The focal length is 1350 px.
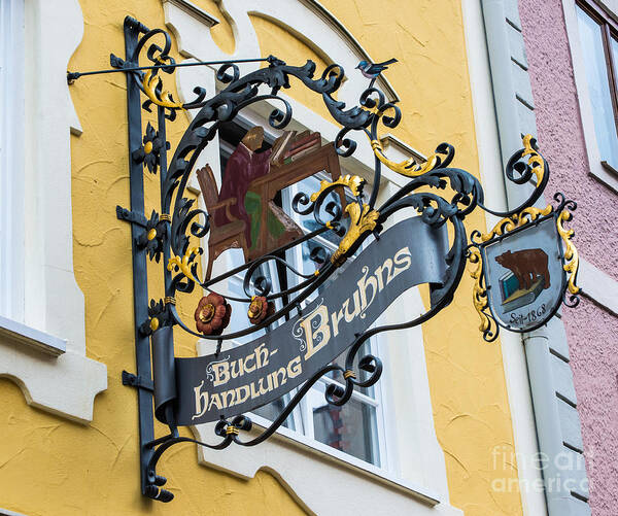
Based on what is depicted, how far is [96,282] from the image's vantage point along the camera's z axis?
5.32 meters

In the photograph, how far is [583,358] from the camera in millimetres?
8359

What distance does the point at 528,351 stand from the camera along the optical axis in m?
7.81

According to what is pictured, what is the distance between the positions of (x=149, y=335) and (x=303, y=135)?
1.03 meters

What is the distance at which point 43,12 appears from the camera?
5.63 m

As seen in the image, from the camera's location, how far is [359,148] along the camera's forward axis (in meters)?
7.37

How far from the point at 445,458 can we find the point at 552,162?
110 inches

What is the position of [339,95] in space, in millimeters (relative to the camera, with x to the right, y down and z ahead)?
(165, -886, 7320)

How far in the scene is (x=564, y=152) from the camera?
30.0 feet

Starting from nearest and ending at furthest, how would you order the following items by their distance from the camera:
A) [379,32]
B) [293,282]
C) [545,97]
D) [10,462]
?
[10,462] < [293,282] < [379,32] < [545,97]

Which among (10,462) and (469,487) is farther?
(469,487)

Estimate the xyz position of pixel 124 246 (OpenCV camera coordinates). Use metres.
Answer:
(-0.76, -0.05, 5.52)

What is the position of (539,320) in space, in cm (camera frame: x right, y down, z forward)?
(79, 22, 461)

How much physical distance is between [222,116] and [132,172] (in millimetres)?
655

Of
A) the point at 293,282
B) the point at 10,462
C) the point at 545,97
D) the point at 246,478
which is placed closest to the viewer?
the point at 10,462

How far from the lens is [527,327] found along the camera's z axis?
4656 mm

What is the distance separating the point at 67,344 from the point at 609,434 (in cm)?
435

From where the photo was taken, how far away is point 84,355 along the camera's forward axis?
199 inches

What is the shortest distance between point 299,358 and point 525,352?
3.37m

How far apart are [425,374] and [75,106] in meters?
2.44

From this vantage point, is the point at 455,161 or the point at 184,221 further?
the point at 455,161

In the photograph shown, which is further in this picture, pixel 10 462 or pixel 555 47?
pixel 555 47

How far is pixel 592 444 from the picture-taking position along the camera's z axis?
8070 millimetres
